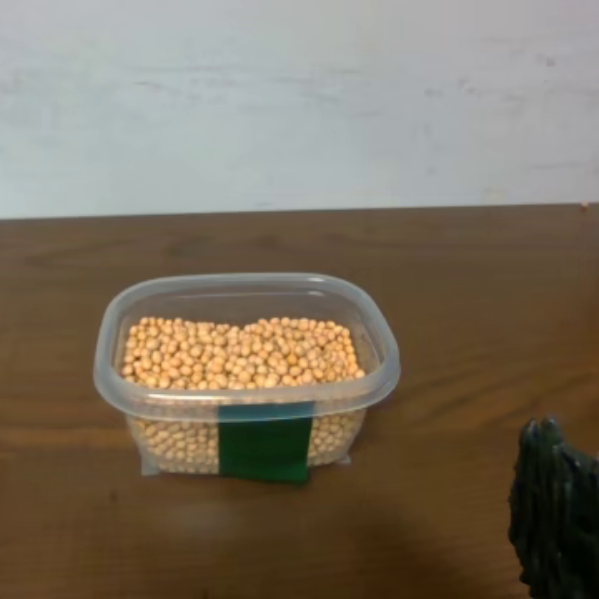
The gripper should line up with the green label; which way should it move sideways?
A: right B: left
A: right
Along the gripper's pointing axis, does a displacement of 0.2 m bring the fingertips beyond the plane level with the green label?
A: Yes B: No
A: Yes
